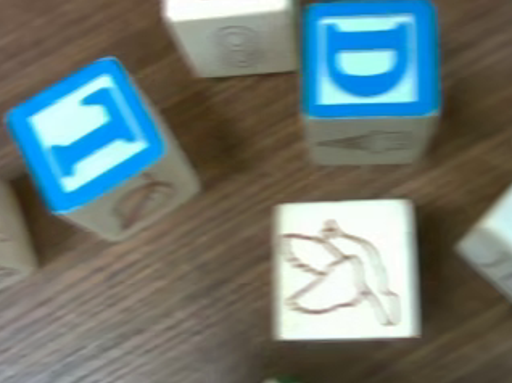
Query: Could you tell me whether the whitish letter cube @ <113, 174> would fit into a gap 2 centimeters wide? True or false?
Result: false
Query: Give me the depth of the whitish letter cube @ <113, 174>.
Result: Close to 120 millimeters.
